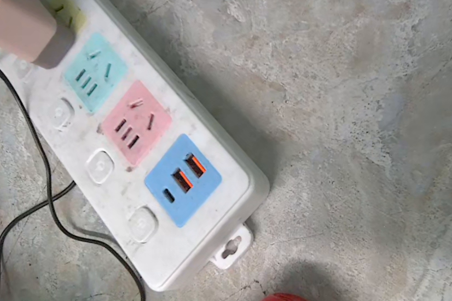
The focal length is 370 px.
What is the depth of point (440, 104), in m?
0.189
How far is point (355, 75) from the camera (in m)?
0.202
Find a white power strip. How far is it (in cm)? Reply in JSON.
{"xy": [174, 187], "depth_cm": 19.1}
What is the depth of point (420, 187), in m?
0.188
